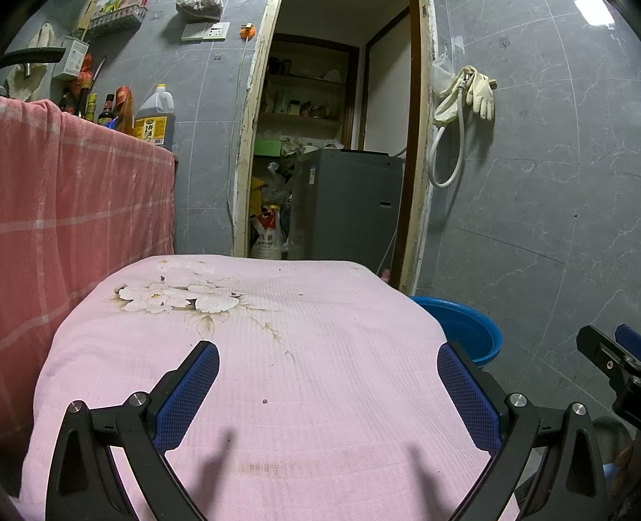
Find the depth of the spot at pixel (422, 310). Use inches.
=> 12.5
Would the table located at (345, 306) be more than 20in from the camera in this shot? Yes or no?
=> No
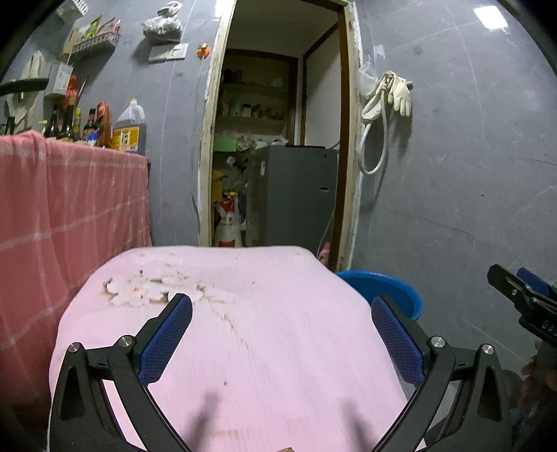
Find the depth of the spot at pixel (165, 87). Use inches.
=> 24.7
Would the pale scraps located at (146, 290) be more than 4in from the camera in this shot? Yes or no?
=> Yes
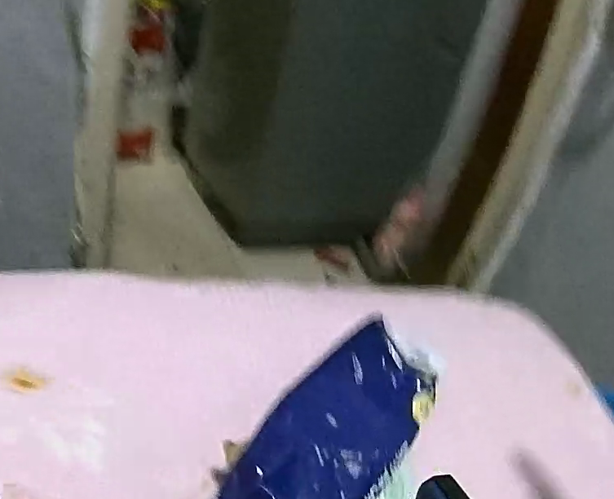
Find the depth of the blue snack wrapper located at (314, 482). Use inches.
=> 5.1
Would the spot at pixel (527, 483) be more than 3in from the camera in this shot? Yes or no?
=> Yes
